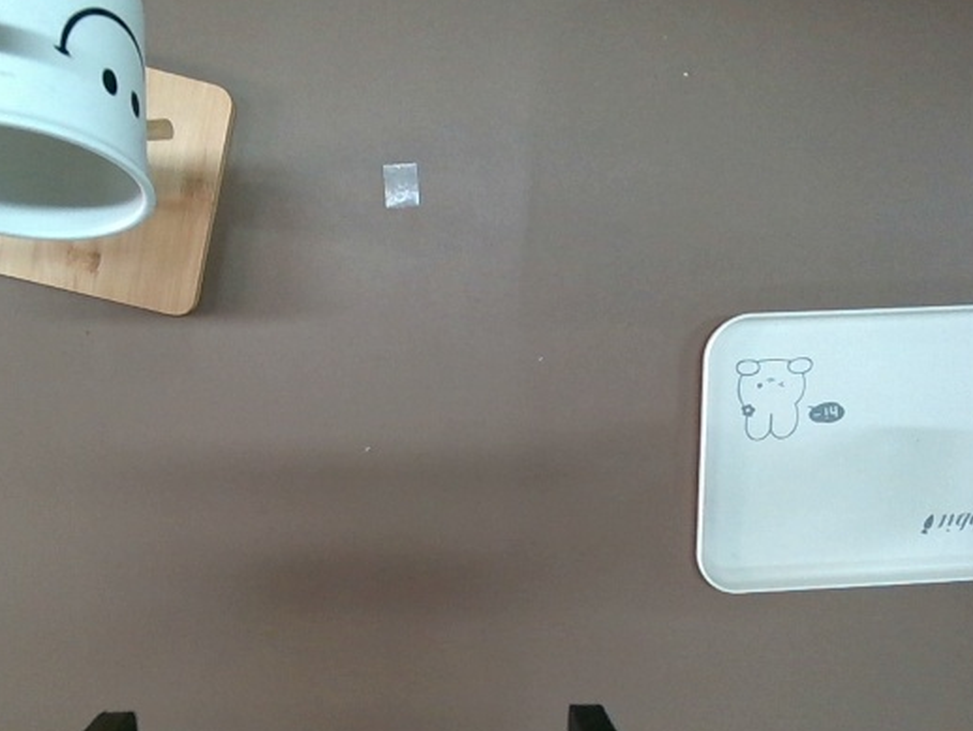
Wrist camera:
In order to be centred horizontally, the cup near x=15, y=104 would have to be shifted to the right.
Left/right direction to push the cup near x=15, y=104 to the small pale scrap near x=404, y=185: right.
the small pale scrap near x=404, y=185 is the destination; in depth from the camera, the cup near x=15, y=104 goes farther
